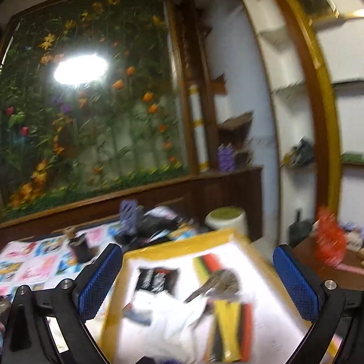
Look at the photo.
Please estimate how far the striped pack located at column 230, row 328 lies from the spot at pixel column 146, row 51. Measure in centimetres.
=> ~179.9 centimetres
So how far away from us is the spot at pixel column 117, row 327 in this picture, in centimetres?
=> ~18.4 centimetres
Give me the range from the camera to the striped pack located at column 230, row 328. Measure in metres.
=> ~0.144 metres
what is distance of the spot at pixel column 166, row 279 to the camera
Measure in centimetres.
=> ~25.4 centimetres
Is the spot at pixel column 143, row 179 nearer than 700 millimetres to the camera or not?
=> nope
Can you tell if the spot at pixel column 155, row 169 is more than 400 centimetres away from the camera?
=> nope
